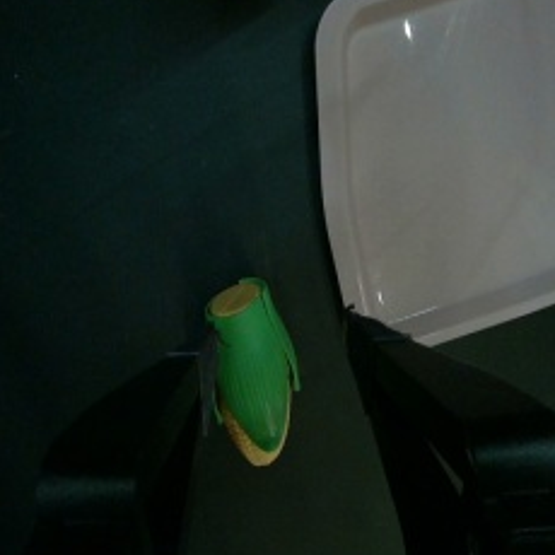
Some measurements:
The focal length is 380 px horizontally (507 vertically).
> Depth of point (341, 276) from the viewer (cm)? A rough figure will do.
Approximately 21 cm.
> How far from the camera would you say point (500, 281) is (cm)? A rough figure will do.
23 cm or so.
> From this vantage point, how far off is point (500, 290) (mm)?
I'd say 226 mm.
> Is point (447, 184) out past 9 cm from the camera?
Yes.
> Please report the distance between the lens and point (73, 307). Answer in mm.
Point (73, 307) sits about 197 mm away.
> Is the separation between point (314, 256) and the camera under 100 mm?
No.
